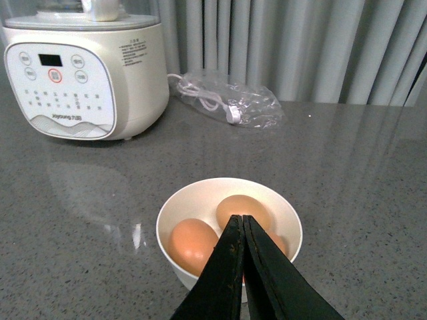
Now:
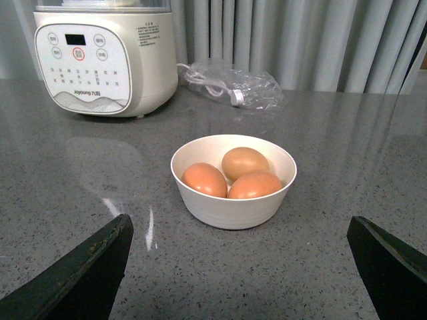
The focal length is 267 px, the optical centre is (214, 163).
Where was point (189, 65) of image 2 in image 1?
[182, 75]
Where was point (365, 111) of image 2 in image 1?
[370, 129]
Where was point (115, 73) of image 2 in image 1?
[96, 96]
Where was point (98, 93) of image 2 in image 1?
[79, 118]
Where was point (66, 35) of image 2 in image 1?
[40, 55]
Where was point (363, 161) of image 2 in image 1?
[371, 197]
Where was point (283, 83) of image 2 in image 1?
[282, 92]
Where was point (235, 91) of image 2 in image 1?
[231, 108]
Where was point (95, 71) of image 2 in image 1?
[75, 94]
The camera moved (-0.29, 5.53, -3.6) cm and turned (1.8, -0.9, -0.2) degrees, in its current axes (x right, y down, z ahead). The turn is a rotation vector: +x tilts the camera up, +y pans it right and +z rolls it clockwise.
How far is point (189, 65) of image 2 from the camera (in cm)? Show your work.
Match in image 1: (182, 75)
Lens distortion: small
With the camera's turn undone = (182, 75) rotated by (-1.8, 0.9, 0.2) degrees = (187, 84)
Disparity in y = 84 − 65 = 19 px
Pixels from centre = 84 − 163 = -79 px
Depth = (focal length × move down − pixels from centre × move ahead) ÷ disparity = (267 × 5.53 − (-79) × (-3.6)) ÷ 19 = (1476.51 − 284.4) ÷ 19 = 1192.11 ÷ 19 = 62.7 cm
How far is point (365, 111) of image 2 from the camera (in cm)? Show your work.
Match in image 1: (370, 129)
Lens distortion: small
With the camera's turn undone = (370, 129) rotated by (-1.8, 0.9, 0.2) degrees = (375, 138)
Disparity in y = 138 − 111 = 27 px
Pixels from centre = 138 − 163 = -25 px
Depth = (focal length × move down − pixels from centre × move ahead) ÷ disparity = (267 × 5.53 − (-25) × (-3.6)) ÷ 27 = (1476.51 − 90) ÷ 27 = 1386.51 ÷ 27 = 51.4 cm
